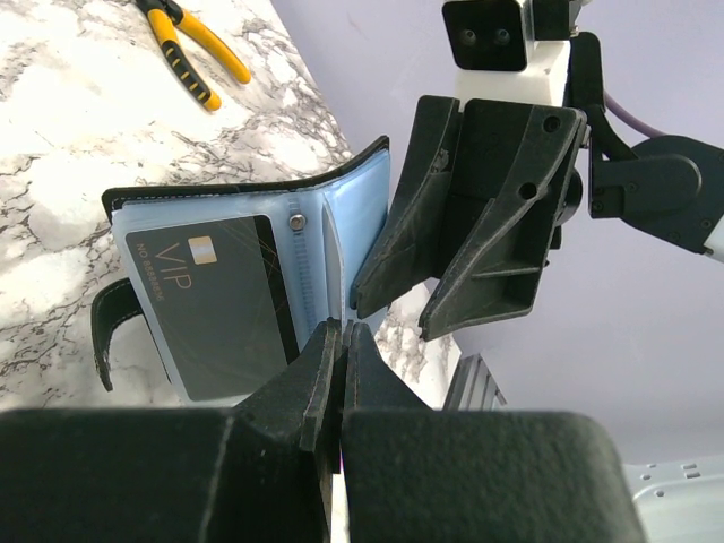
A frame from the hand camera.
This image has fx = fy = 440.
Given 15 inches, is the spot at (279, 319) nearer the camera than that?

yes

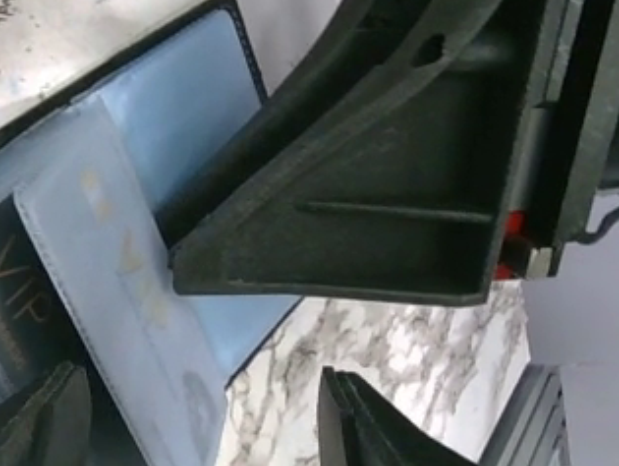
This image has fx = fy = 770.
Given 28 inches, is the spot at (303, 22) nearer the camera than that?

yes

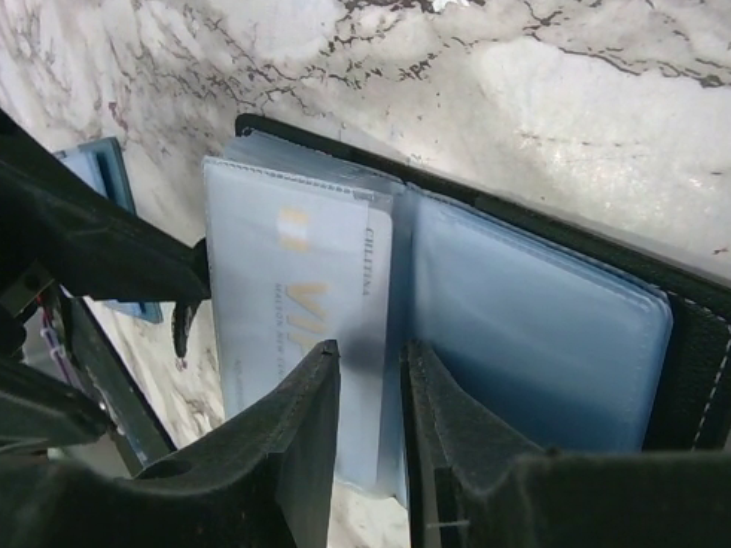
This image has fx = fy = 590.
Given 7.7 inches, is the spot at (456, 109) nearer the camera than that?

yes

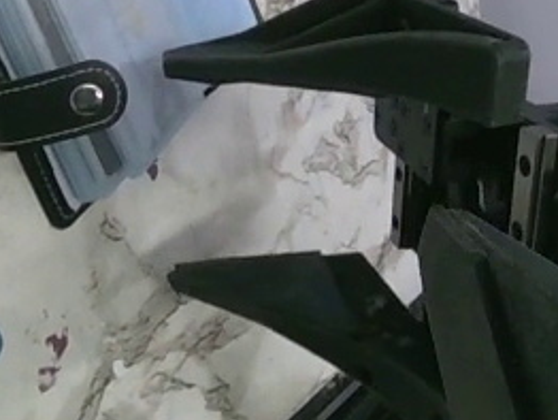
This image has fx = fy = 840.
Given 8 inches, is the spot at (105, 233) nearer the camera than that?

no

